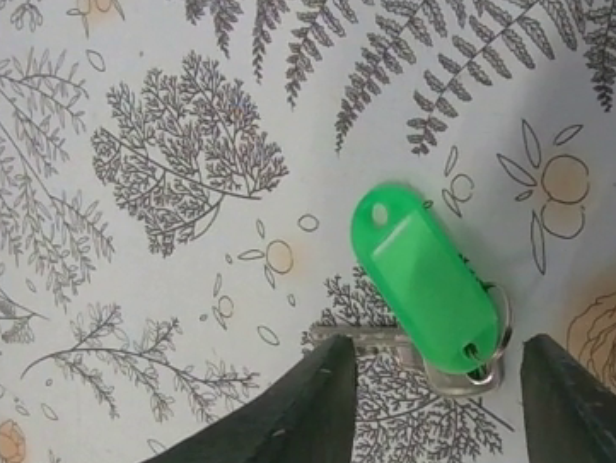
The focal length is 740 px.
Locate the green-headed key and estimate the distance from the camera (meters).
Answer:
[425, 275], 0.165 meters

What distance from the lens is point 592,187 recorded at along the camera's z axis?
5.69 inches

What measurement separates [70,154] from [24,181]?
0.03 m

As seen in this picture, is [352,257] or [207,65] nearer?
[352,257]

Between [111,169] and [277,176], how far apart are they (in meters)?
0.07

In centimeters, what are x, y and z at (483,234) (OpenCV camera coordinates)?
(3.9, 0.1, 16.1)

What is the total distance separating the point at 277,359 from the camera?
8.05 inches

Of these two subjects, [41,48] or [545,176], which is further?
[41,48]

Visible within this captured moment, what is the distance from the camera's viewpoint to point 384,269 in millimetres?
171

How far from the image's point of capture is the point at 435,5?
0.16 m

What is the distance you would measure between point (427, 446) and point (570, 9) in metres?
0.11

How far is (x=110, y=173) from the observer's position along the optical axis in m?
0.24

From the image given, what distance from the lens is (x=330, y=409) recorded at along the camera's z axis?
0.11 m

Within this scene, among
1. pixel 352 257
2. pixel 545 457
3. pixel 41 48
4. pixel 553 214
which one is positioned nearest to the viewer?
pixel 545 457

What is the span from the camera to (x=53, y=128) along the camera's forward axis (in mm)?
253

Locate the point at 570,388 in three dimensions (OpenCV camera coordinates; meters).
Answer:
(0.038, 0.023, 0.102)

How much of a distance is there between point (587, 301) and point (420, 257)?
0.04 meters

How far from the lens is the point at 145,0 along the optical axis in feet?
0.72
